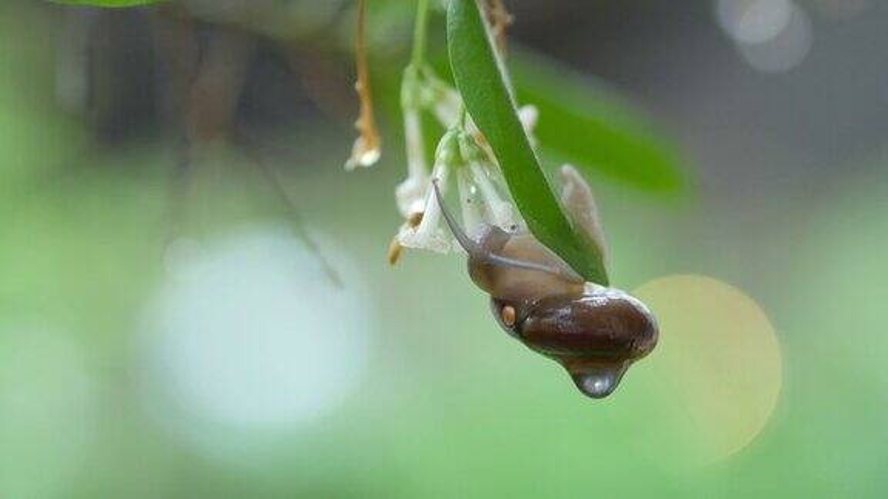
Input: If I'm looking through this camera, how far away is the brown snail shell @ [586, 334] in inches? Reply in plain English.
Output: The z-distance from the camera to the brown snail shell @ [586, 334] is 5.6 inches.
Input: How long is the brown snail shell @ [586, 334] in reality in inches? Reply in plain English.
Output: At its longest, the brown snail shell @ [586, 334] measures roughly 0.5 inches.
Input: Looking at this photo, what's the depth of the snail in inches? Reply in plain English.
Output: The depth of the snail is 5.8 inches.
